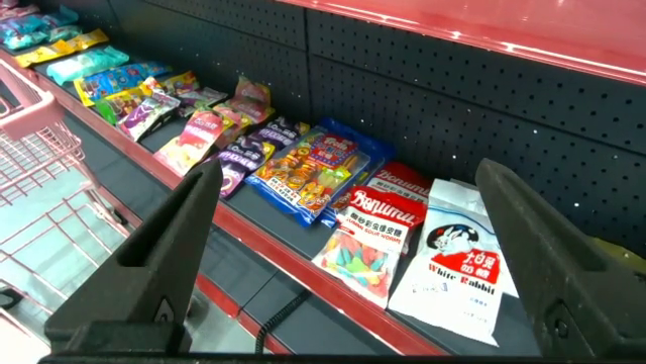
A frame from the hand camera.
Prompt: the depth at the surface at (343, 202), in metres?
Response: ~0.586 metres

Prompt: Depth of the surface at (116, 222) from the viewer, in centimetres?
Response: ~105.9 centimetres

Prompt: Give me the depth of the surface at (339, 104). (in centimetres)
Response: ~69.7 centimetres

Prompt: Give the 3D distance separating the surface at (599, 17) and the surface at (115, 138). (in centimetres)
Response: ~90.5 centimetres

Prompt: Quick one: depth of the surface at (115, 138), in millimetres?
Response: ~800 millimetres

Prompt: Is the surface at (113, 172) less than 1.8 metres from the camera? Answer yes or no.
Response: yes

